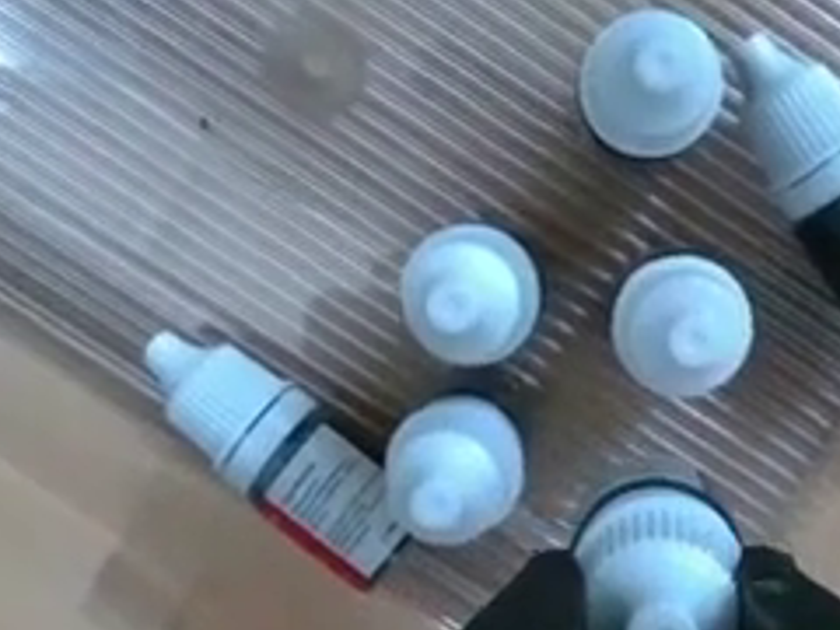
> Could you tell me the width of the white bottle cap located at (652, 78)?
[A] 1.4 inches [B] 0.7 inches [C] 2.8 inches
B
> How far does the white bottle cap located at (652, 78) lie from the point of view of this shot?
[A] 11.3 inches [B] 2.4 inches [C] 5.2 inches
C
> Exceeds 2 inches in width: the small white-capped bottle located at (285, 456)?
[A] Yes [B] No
B
